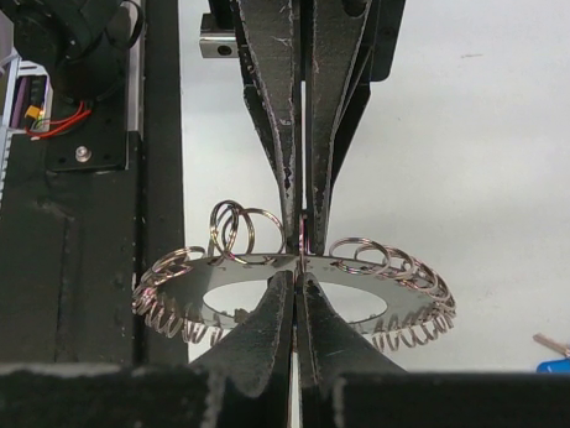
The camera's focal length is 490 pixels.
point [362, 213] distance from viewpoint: 43.6 centimeters
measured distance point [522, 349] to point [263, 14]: 35.8 centimeters
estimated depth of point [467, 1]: 55.2 centimeters
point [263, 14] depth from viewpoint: 14.3 centimeters
